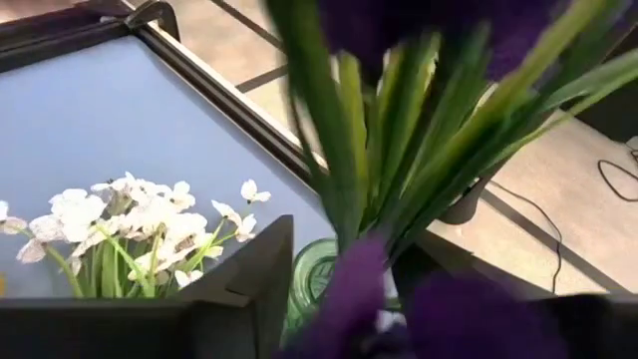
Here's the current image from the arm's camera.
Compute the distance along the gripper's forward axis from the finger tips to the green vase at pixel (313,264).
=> ~4.5 cm
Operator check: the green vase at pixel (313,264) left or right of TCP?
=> left
